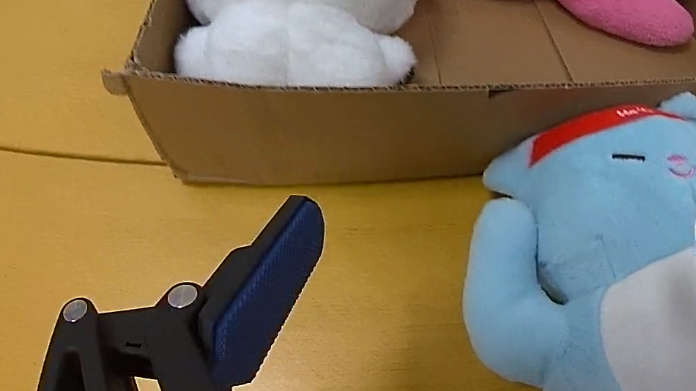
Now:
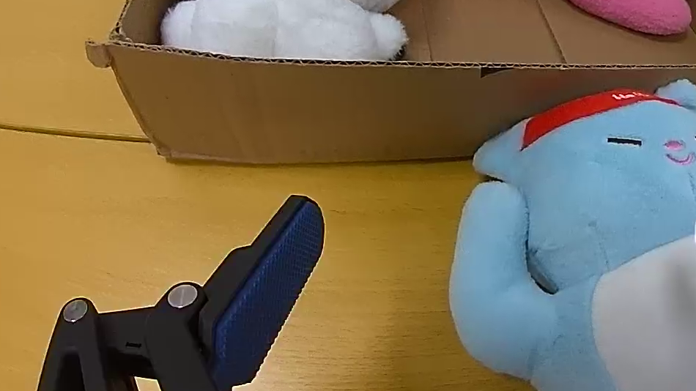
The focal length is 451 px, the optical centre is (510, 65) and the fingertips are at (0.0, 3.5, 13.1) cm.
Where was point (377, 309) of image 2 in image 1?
[392, 323]
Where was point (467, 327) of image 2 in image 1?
[480, 339]
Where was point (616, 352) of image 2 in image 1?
[624, 359]
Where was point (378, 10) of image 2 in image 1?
[386, 32]
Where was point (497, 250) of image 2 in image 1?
[508, 264]
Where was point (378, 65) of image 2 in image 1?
[389, 90]
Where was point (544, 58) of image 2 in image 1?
[550, 76]
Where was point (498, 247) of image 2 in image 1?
[509, 262]
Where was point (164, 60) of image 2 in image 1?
[180, 89]
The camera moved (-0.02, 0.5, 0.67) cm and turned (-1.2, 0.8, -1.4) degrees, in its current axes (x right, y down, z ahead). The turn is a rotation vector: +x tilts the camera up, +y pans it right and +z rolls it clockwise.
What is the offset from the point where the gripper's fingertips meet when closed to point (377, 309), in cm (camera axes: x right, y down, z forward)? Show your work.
In image 1: (392, 323)
Lens distortion: too large to triangulate
Depth ≈ 18.1 cm
Right of the camera ≈ -6.2 cm
Down from the camera ≈ 11.4 cm
From the fingertips = (right, down, depth) - fingertips = (-6.2, 11.4, 18.1) - (0.0, 3.5, 13.1) = (-6.2, 7.9, 5.0) cm
Is that point where the fingertips would close? no
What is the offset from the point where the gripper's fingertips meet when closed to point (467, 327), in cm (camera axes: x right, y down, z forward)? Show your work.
In image 1: (480, 339)
Lens distortion: too large to triangulate
Depth ≈ 14.9 cm
Right of the camera ≈ -1.7 cm
Down from the camera ≈ 9.9 cm
From the fingertips = (right, down, depth) - fingertips = (-1.7, 9.9, 14.9) - (0.0, 3.5, 13.1) = (-1.7, 6.4, 1.8) cm
Is that point where the fingertips would close? no
